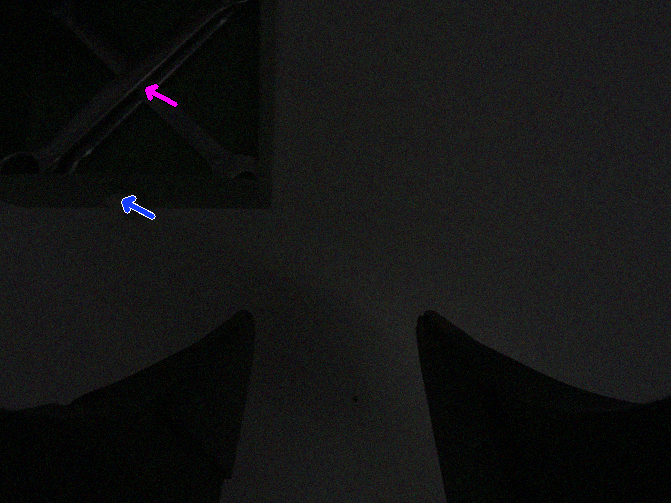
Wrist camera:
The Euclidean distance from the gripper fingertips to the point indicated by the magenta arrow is 10 in.
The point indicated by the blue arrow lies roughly 7 in from the fingertips.
